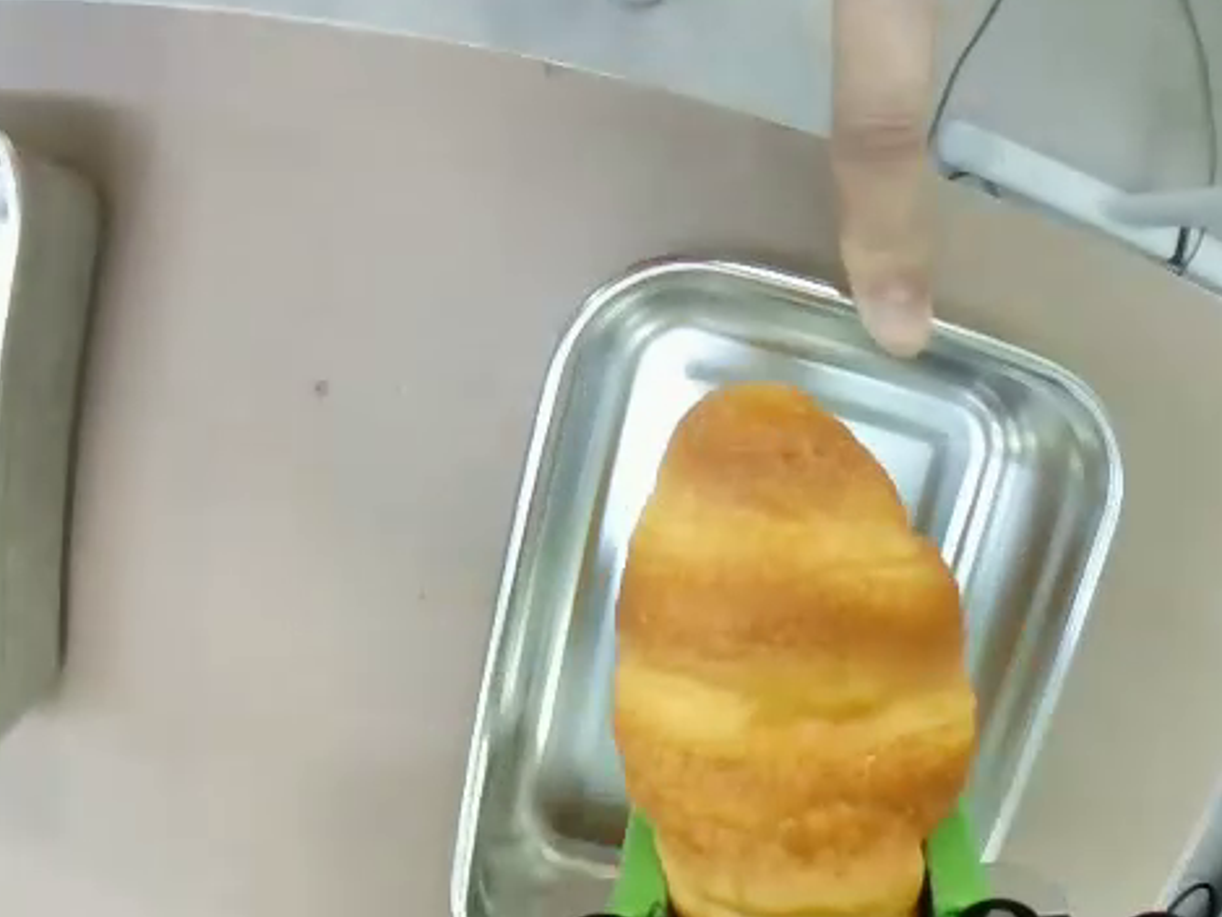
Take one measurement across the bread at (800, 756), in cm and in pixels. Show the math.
Physical size: about 4.3 cm
Endpoints: (629, 780), (973, 732)
Apparent size = sqrt((973 - 629)^2 + (780 - 732)^2) = 347 px
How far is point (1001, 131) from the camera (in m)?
1.045
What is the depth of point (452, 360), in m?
0.229
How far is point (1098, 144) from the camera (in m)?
1.060
